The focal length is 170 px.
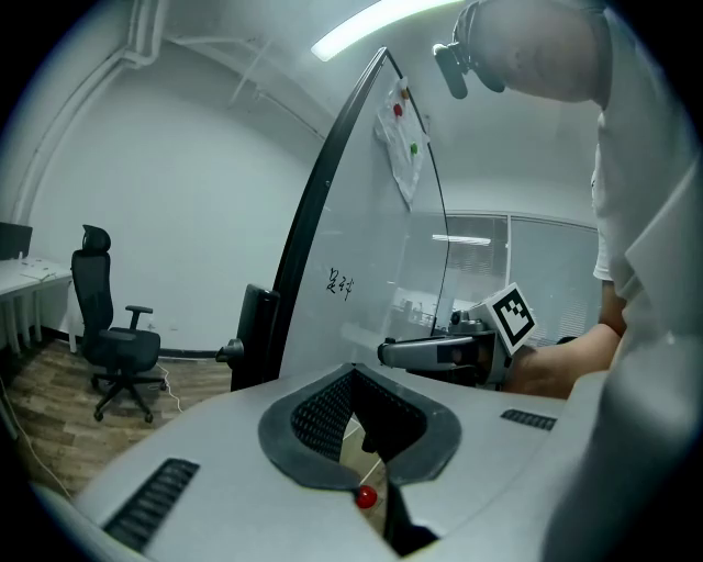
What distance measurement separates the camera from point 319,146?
86.21 inches

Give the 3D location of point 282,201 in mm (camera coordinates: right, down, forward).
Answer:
(-913, -1093, 1984)

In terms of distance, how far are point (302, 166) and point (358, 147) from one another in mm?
2543

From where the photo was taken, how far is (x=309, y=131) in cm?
198.4

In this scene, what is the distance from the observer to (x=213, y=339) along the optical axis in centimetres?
160.5

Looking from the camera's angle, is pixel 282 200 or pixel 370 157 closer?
pixel 370 157

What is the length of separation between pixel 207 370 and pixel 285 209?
2.181m

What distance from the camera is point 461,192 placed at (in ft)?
5.622

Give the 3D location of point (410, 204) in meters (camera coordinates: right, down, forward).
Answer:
(0.131, -0.177, 0.341)

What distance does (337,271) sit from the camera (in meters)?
0.190

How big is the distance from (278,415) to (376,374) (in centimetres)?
5.9

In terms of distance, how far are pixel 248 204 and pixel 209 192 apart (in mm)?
468

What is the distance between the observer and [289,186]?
78.83 inches

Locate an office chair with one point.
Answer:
[115,340]

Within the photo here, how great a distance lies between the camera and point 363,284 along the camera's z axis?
0.239 m

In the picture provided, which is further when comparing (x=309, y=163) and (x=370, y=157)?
(x=309, y=163)

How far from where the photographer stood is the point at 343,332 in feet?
0.713

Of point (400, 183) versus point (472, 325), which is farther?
point (400, 183)
